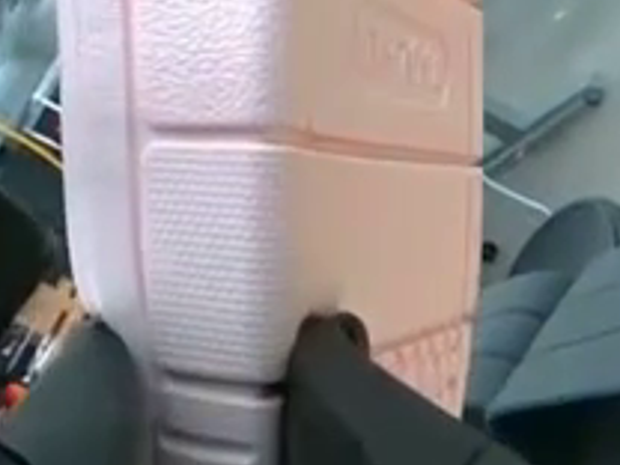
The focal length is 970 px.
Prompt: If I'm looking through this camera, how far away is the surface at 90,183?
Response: Approximately 9.9 centimetres

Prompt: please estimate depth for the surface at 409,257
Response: Approximately 13.5 centimetres

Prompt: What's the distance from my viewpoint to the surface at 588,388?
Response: Approximately 27.2 centimetres

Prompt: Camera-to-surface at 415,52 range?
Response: Approximately 13.2 centimetres

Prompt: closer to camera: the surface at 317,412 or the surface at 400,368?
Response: The surface at 317,412

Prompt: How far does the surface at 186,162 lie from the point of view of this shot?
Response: Approximately 9.6 centimetres

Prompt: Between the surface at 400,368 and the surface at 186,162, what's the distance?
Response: Approximately 5.2 centimetres

